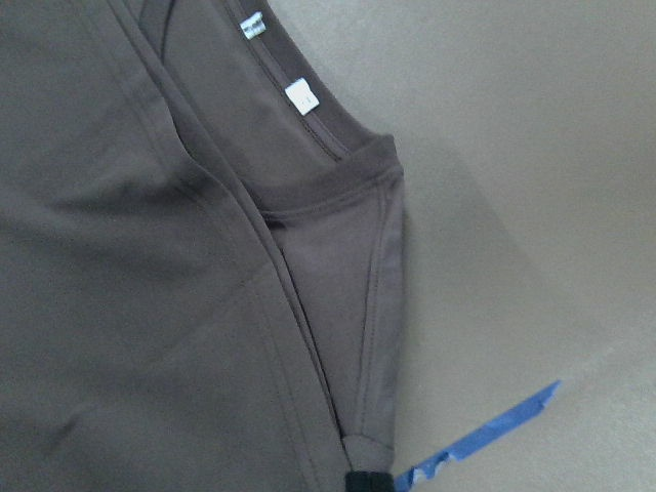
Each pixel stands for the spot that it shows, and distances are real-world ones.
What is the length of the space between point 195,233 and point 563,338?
208mm

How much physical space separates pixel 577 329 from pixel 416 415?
96mm

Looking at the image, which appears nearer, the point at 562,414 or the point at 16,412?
the point at 562,414

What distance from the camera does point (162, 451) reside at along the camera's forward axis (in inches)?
9.91

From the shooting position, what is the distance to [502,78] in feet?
0.863

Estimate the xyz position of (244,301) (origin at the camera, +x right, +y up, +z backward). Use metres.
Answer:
(-0.046, -0.031, -0.260)

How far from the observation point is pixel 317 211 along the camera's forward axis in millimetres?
259

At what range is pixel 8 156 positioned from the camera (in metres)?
0.289

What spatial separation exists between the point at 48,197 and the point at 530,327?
286 millimetres

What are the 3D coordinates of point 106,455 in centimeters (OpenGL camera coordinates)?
(-12.1, -11.4, -25.5)

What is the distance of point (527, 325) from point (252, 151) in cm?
17.8

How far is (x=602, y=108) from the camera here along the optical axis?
0.843 ft

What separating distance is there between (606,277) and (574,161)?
2.52 inches

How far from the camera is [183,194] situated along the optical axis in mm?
271

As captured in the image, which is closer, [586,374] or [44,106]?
[586,374]

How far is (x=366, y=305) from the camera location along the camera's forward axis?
238 millimetres

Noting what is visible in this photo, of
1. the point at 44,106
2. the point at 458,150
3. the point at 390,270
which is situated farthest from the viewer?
the point at 44,106

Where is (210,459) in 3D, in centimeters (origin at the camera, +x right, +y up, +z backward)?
(-6.2, -11.2, -24.7)

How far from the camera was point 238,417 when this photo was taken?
25.0cm

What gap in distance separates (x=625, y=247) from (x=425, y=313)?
111 millimetres

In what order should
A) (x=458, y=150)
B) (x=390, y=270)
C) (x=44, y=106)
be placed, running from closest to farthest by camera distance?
1. (x=390, y=270)
2. (x=458, y=150)
3. (x=44, y=106)

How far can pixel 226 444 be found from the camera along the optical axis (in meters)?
0.248

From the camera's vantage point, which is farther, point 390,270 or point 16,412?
point 16,412
